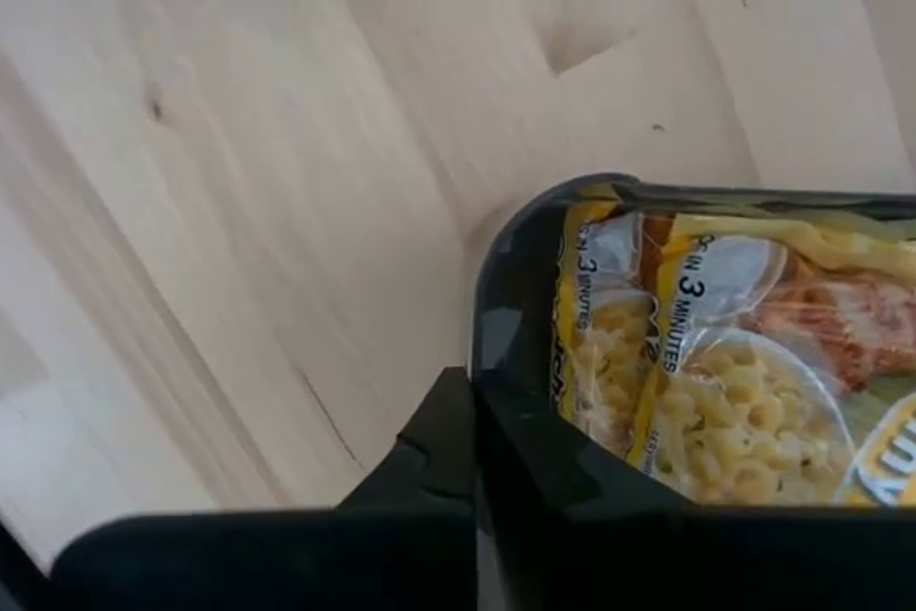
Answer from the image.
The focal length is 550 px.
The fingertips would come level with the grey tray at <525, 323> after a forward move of 6.4 centimetres.
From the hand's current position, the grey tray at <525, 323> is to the right.
